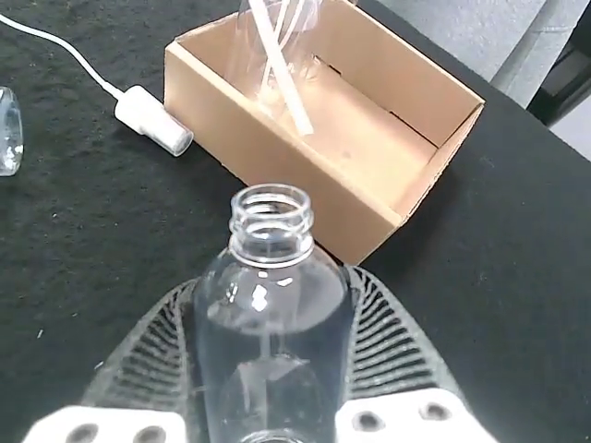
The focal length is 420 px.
Could you estimate how far point (230, 62) is from the camera?
Answer: About 26.8 centimetres
Tell me how far into the scene point (464, 218) sits, measured from the camera.
Answer: About 28.4 centimetres
Point (28, 195) farther than point (16, 424) by?
Answer: About 4.6 centimetres
Out of point (283, 108) and point (133, 386), which is closer in?
Answer: Point (133, 386)
depth of point (523, 281)
Answer: About 27.1 centimetres
